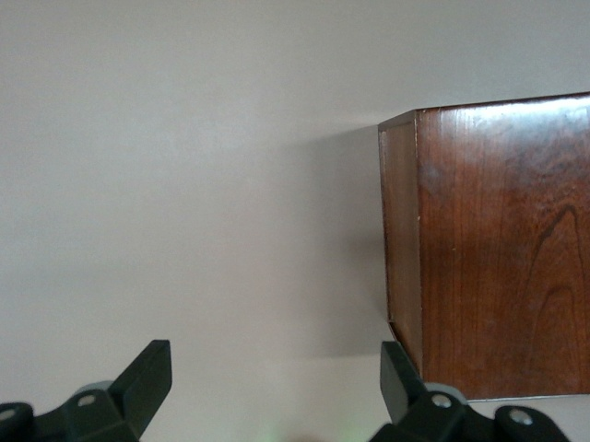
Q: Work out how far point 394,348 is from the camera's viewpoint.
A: 14.2 cm
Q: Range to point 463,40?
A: 54.4 cm
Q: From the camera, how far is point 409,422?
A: 9.9 cm
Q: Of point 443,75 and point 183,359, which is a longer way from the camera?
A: point 183,359
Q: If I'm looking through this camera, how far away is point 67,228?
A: 63.3 cm
